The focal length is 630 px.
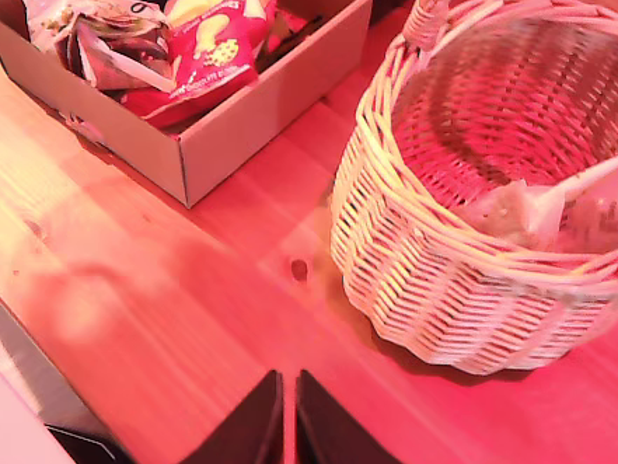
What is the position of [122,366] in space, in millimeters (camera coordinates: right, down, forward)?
(-109, 79, 365)

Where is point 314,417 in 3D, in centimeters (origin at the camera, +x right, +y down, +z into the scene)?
(0.1, 3.1, 10.6)

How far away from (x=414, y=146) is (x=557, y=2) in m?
0.122

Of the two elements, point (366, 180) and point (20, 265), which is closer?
point (366, 180)

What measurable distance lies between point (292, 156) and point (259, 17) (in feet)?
0.325

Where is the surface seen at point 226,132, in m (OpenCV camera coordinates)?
(-0.054, -0.065, 0.412)

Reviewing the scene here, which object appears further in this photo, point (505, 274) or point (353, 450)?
point (505, 274)

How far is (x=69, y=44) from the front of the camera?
41.6cm

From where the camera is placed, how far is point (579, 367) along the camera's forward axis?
0.388 metres

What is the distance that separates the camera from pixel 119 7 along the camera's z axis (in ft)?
1.494

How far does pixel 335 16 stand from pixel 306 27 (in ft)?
0.178

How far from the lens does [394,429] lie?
1.176 feet

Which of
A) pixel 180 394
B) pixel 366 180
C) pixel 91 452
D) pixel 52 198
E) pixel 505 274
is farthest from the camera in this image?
pixel 91 452

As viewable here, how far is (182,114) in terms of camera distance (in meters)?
0.447

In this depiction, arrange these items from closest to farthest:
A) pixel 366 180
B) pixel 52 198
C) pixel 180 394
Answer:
pixel 366 180, pixel 180 394, pixel 52 198

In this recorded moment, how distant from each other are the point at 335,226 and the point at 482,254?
10.1 cm

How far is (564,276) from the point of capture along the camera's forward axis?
278 millimetres

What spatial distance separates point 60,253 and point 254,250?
0.125 metres

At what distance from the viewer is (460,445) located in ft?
1.169

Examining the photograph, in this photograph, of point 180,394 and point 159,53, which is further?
point 159,53

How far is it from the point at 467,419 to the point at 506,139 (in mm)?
209

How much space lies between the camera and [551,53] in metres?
0.416

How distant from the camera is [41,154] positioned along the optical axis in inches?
17.63
